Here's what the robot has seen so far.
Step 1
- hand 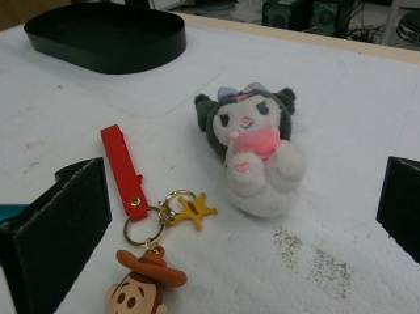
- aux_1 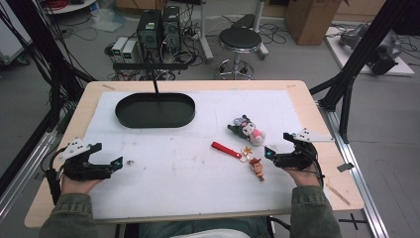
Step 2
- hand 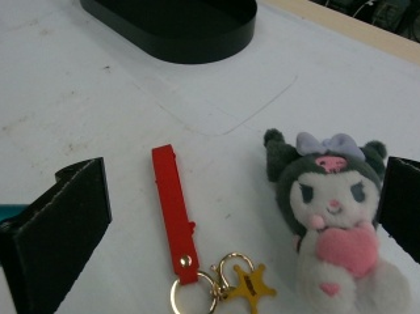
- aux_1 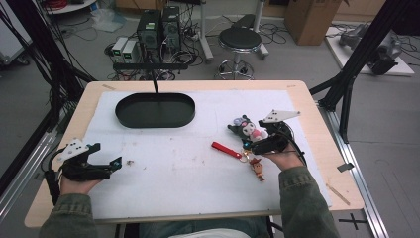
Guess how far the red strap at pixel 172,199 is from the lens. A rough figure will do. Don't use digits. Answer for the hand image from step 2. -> Two hundred three millimetres.
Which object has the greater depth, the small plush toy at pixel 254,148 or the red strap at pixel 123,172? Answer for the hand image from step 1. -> The red strap.
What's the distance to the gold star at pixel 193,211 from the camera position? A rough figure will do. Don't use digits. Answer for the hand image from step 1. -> Two hundred one millimetres.
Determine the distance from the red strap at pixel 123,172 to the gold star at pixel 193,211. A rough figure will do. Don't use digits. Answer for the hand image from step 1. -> Sixty-four millimetres.
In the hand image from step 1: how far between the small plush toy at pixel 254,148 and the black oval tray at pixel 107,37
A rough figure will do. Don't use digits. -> Four hundred six millimetres.
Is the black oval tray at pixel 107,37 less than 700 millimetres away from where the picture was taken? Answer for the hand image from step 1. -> Yep.
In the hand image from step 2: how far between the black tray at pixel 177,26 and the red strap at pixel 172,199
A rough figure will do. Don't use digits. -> Two hundred fifty-eight millimetres.
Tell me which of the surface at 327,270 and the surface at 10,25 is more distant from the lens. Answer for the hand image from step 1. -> The surface at 10,25.
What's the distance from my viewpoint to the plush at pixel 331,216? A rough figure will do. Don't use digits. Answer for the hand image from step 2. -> One hundred fifty-eight millimetres.
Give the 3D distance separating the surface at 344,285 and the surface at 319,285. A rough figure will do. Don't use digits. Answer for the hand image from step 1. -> Fourteen millimetres.
